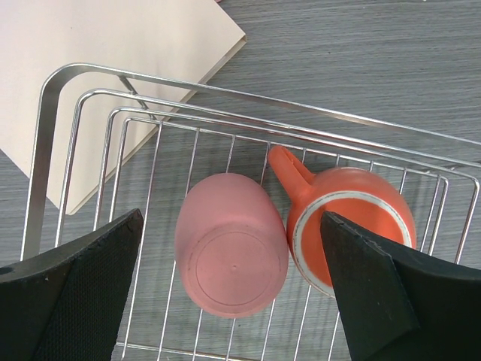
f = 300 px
A robot computes the horizontal offset from the pink cup seen at column 231, row 241 to the orange cup seen at column 355, row 193 in image pixels, with x increasing rightward. Is that offset negative or positive? positive
Which side of the pink cup seen at column 231, row 241, left or right from the camera's view, can a gripper come in from sideways with no risk of bumping the orange cup seen at column 355, row 193? left
